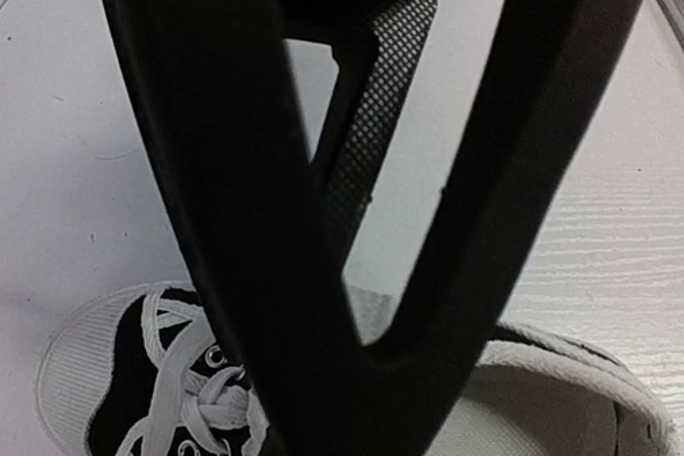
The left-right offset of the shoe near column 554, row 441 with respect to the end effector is 3.2 in right.
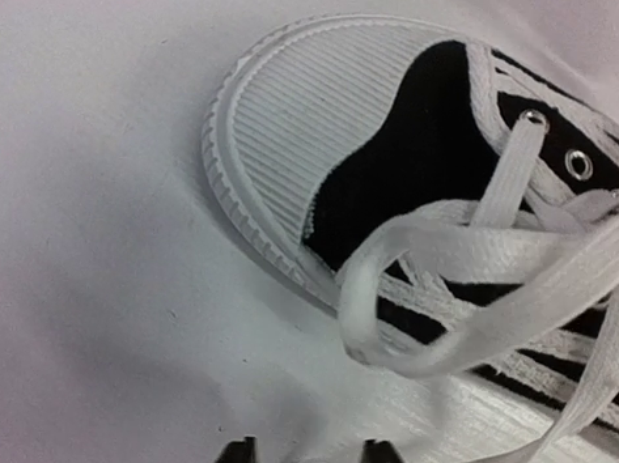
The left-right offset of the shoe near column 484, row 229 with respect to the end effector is 1.4 in right.
